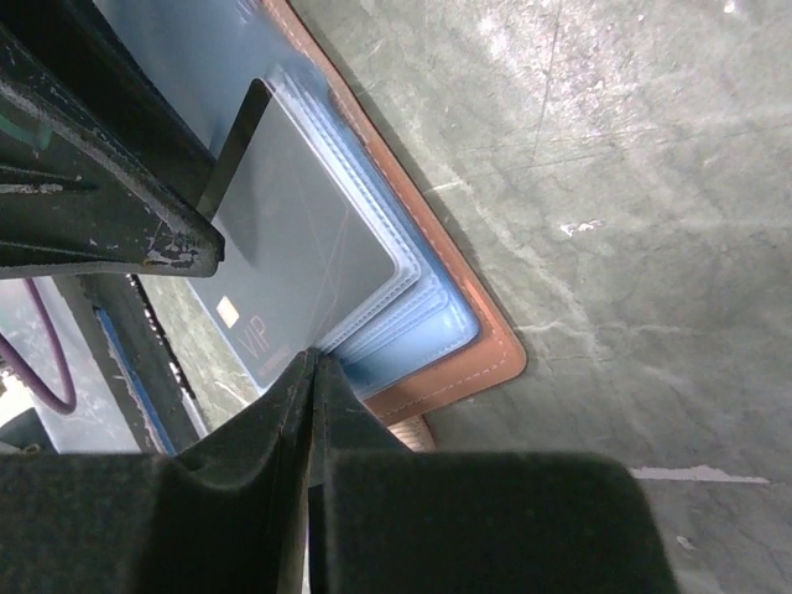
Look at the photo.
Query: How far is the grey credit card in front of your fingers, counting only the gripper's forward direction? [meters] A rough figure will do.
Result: 0.01
